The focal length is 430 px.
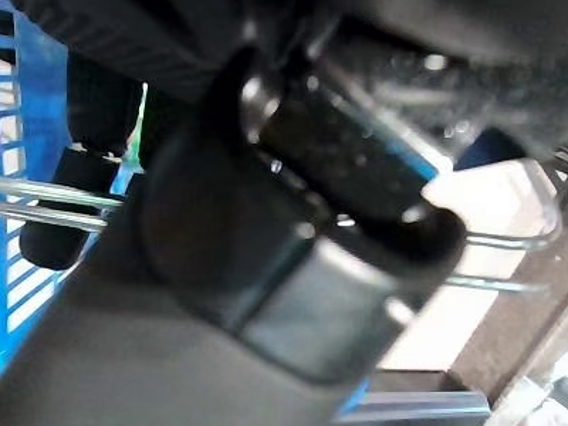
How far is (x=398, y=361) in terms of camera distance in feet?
3.333

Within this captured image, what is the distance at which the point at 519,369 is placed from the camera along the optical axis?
971 mm

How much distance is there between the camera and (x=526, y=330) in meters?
0.979

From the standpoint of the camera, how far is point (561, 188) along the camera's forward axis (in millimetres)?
968

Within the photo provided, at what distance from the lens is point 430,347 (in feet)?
3.409
